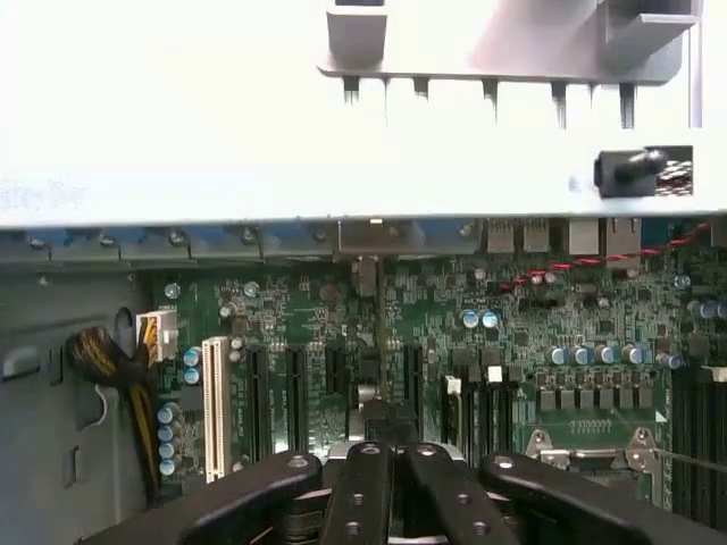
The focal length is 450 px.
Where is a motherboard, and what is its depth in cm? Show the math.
Pixel: (543, 354)
Edges: (160, 364), (713, 364)
Size in pixels = 713 − 160 = 553 px
True size ≈ 29.4 cm
Distance from the camera = focal length × true size / size in pixels = 450 × 29.4 / 553 = 23.9 cm
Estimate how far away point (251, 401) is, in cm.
23.2
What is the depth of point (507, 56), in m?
0.251
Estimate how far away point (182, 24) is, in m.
0.254
